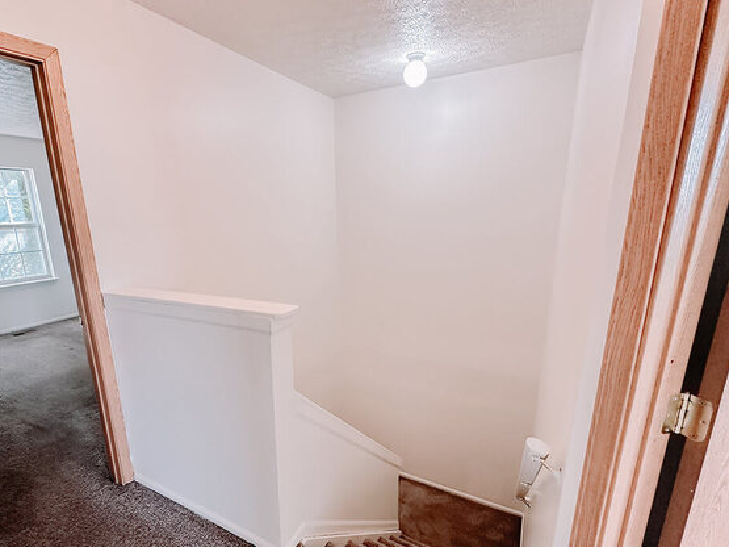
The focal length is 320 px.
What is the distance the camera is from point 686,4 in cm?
53

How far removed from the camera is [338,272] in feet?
10.9

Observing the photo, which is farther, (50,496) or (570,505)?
(50,496)

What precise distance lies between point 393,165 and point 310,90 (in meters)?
0.95

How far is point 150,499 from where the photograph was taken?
1.58 metres

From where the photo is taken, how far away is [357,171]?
3.02 metres

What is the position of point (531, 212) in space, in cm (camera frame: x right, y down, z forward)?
(126, -46, 242)

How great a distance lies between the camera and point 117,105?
1.55m

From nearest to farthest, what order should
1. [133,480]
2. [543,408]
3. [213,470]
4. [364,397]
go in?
[213,470] → [133,480] → [543,408] → [364,397]

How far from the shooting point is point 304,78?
98.5 inches

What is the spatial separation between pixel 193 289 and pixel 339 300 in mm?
1587

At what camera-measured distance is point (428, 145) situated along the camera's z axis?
267 centimetres

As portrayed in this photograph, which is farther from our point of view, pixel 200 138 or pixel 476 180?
pixel 476 180

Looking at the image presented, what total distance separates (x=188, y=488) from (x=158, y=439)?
0.28 meters

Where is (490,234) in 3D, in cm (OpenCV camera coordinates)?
(102, -31, 258)

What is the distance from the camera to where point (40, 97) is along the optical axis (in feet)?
4.44

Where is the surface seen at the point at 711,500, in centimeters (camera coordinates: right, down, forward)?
(68, 45, 63)

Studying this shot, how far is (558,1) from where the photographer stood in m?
1.63

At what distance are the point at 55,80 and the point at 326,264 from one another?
7.14ft

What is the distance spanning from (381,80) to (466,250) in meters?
1.54

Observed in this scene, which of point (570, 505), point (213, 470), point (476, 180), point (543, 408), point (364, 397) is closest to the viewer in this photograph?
point (570, 505)

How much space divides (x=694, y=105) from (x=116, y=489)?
8.36 ft
